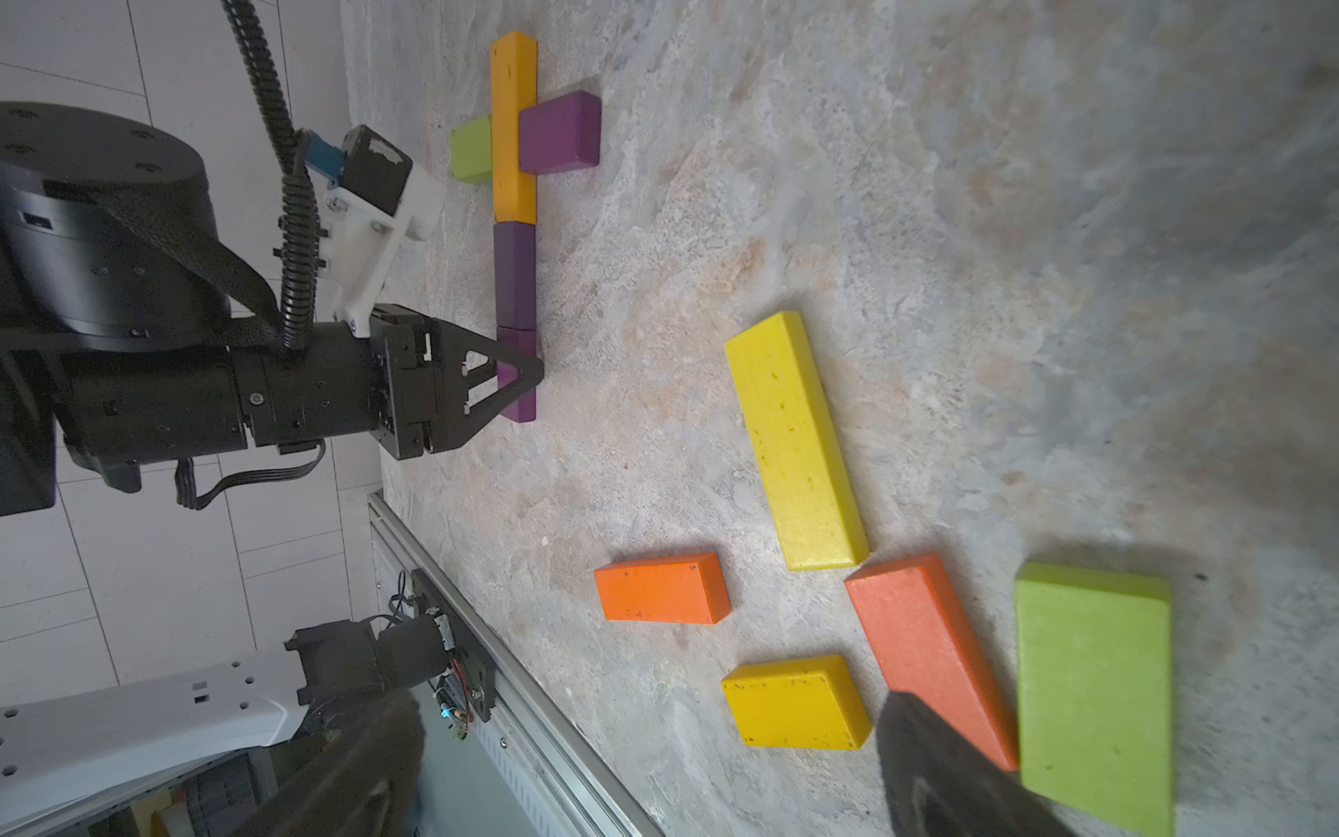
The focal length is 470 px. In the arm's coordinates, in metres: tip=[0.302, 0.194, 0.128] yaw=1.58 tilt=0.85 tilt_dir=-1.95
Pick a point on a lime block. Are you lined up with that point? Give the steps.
Lime block: pixel (471, 149)
Going straight down, the gripper lands at: (871, 556)
Error right in the image ≈ -0.275 m
Error up in the image ≈ 0.195 m
Image right, in the arm's axes = (cos(yaw), sin(yaw)) = (cos(1.58), sin(1.58)) = (-0.009, 1.000)
Image up, in the arm's axes = (-sin(yaw), cos(yaw)) = (-1.000, -0.009)
Move = error right · image right + error up · image up = -0.275 · (-0.009, 1.000) + 0.195 · (-1.000, -0.009) = (-0.193, -0.277) m
Goal = tip + move = (0.302, 0.194) + (-0.193, -0.277) = (0.109, -0.083) m
Length of the move = √((-0.193)² + (-0.277)²) = 0.338 m
Lined up (within 0.02 m)? 0.338 ≥ 0.02, so no
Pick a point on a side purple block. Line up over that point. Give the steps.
Side purple block: pixel (563, 134)
Going straight down, the gripper lands at: (871, 556)
Error right in the image ≈ -0.168 m
Error up in the image ≈ 0.174 m
Image right, in the arm's axes = (cos(yaw), sin(yaw)) = (cos(1.58), sin(1.58)) = (-0.009, 1.000)
Image up, in the arm's axes = (-sin(yaw), cos(yaw)) = (-1.000, -0.009)
Move = error right · image right + error up · image up = -0.168 · (-0.009, 1.000) + 0.174 · (-1.000, -0.009) = (-0.172, -0.170) m
Goal = tip + move = (0.302, 0.194) + (-0.172, -0.170) = (0.130, 0.024) m
Length of the move = √((-0.172)² + (-0.170)²) = 0.242 m
Lined up to begin with (within 0.02 m)? 0.242 ≥ 0.02, so no
